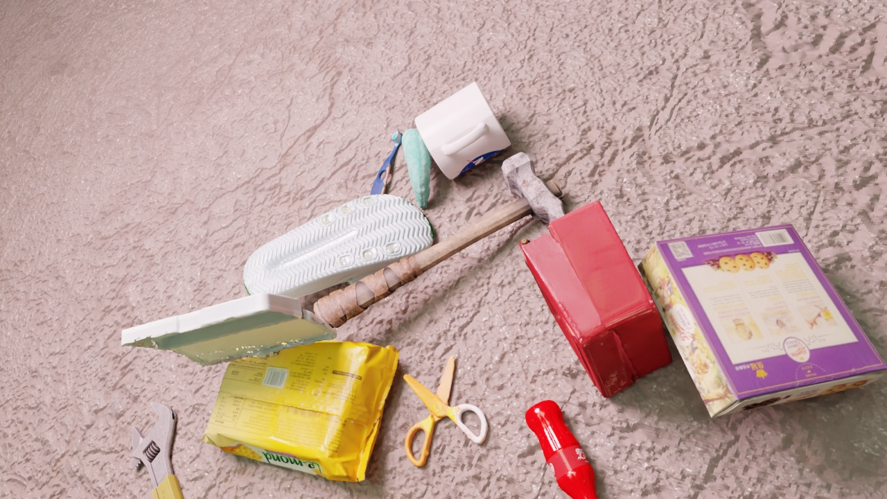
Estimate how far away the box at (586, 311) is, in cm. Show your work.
Edge pixels: (555, 219), (641, 376)
Actual size parallel to the image plane ≈ 16.7 cm
Size in the image = √((641 - 555)² + (376 - 219)²) = 179 px
Focal length ≈ 640 px
Distance = focal length × actual size / size in the image = 640 × 16.7 / 179 = 59.7 cm
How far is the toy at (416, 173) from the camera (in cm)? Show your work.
Edge pixels: (407, 129), (426, 207)
Actual size parallel to the image plane ≈ 10.6 cm
Size in the image = √((426 - 407)² + (207 - 129)²) = 80 px
Distance = focal length × actual size / size in the image = 640 × 10.6 / 80 = 84.8 cm
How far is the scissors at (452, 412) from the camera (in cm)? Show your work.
Edge pixels: (448, 358), (483, 443)
Actual size parallel to the image plane ≈ 10.0 cm
Size in the image = √((483 - 448)² + (443 - 358)²) = 92 px
Distance = focal length × actual size / size in the image = 640 × 10.0 / 92 = 69.6 cm
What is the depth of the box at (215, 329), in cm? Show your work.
Edge pixels: (122, 345), (300, 300)
Actual size parallel to the image plane ≈ 20.2 cm
Size in the image = √((300 - 122)² + (345 - 300)²) = 184 px
Distance = focal length × actual size / size in the image = 640 × 20.2 / 184 = 70.3 cm
